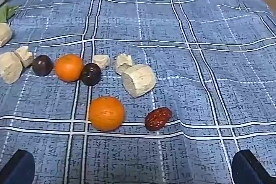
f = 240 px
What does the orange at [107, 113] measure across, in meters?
0.035 m
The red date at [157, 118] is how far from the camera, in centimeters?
23.0 cm
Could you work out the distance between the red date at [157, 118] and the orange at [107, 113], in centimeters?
5.0 cm
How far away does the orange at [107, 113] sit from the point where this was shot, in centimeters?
21.8 cm
